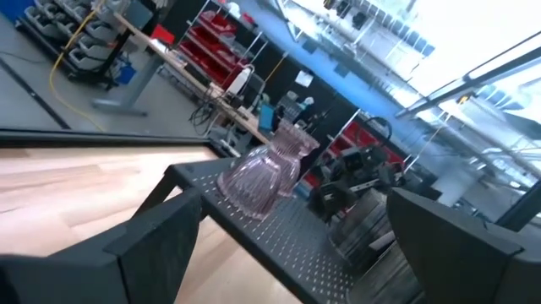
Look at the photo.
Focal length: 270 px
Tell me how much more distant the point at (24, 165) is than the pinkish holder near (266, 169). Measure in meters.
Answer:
0.04
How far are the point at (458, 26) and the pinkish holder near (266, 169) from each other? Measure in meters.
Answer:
3.88
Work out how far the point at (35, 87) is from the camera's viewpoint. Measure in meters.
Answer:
2.14
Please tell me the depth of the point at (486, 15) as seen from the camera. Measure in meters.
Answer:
2.80
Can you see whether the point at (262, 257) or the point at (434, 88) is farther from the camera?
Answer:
point at (434, 88)
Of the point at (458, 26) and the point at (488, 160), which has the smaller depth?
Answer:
point at (458, 26)
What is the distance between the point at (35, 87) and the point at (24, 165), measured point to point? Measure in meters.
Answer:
2.48
